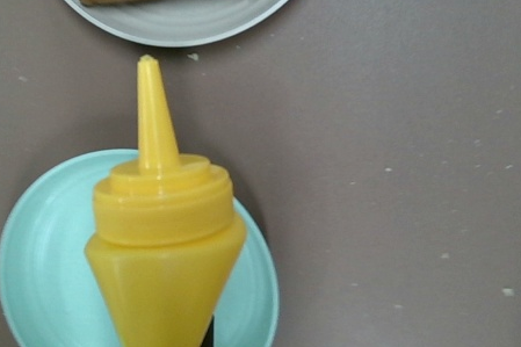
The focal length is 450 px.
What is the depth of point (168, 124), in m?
0.115
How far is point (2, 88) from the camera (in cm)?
32.0
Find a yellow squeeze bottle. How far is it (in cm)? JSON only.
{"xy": [164, 245], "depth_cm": 10.8}
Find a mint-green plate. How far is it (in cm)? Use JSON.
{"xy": [56, 313], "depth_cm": 33.7}
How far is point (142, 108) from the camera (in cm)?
11.6
